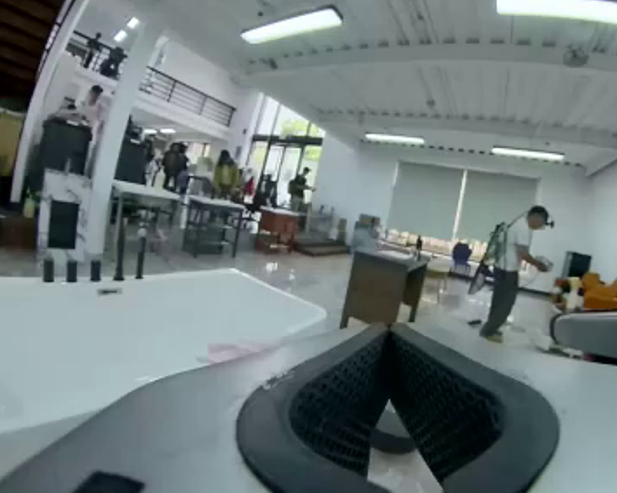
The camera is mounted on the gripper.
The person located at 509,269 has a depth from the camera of 2.22 m.
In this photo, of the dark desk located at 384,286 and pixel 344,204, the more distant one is pixel 344,204.
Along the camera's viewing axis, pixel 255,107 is 5.60 m out.
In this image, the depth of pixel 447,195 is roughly 4.84 m.
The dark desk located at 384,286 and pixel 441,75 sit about 2.61 m from each other.
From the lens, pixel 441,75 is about 2.48 m away.
